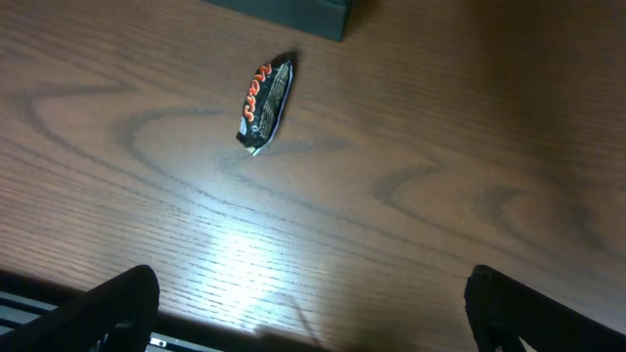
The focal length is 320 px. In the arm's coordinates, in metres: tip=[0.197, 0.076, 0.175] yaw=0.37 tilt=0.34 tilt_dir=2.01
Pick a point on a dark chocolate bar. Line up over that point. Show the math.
Dark chocolate bar: at (268, 91)
Spot straight below the gripper: (316, 196)
Gap right in the image ≈ -0.037 m
Gap up in the image ≈ 0.086 m
Image right, in the arm's axes = (cos(yaw), sin(yaw)) = (cos(0.37), sin(0.37)) = (0.932, 0.362)
Image up, in the arm's axes = (-sin(yaw), cos(yaw)) = (-0.362, 0.932)
Move = gap right × image right + gap up × image up = -0.037 × (0.932, 0.362) + 0.086 × (-0.362, 0.932) = (-0.066, 0.067) m
Target = tip + move = (0.197, 0.076) + (-0.066, 0.067) = (0.131, 0.143) m
Length of the move = √((-0.066)² + 0.067²) = 0.094 m
Lined up before moving (within 0.02 m)? 0.094 ≥ 0.02, so no
